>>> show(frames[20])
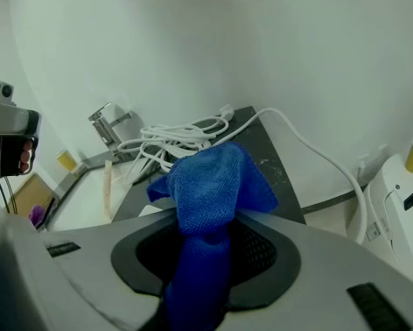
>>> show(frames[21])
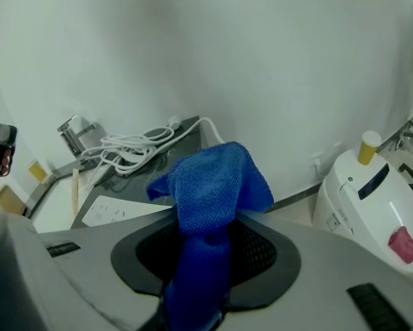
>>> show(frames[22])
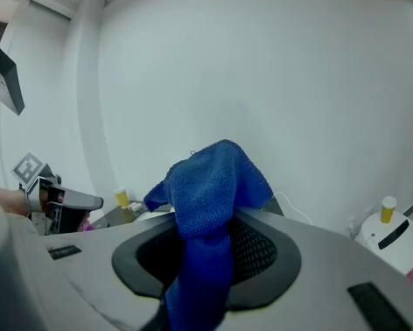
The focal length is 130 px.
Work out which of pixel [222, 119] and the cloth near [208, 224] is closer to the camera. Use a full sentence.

Measured from the camera, the closer of pixel [222, 119] and the cloth near [208, 224] is the cloth near [208, 224].

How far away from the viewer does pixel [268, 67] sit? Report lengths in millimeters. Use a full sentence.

The z-distance from the camera to pixel [268, 67] is 598 mm.

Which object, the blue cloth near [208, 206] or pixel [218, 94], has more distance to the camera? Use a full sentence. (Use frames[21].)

Of the blue cloth near [208, 206] and pixel [218, 94], the camera is farther from pixel [218, 94].

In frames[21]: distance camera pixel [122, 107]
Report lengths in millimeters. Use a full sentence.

The depth of pixel [122, 107] is 399 mm.

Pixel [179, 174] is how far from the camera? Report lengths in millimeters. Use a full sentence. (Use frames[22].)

The distance between the camera and pixel [179, 174] comes out to 99 mm.

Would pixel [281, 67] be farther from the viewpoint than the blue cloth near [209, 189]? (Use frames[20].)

Yes.

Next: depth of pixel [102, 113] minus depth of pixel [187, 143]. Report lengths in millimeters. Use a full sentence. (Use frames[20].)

Depth-wise, pixel [102, 113] exceeds pixel [187, 143] by 163 mm.

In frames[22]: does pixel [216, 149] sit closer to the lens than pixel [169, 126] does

Yes.

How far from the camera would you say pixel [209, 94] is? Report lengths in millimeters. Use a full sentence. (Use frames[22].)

Looking through the camera, pixel [209, 94] is about 717 mm away.

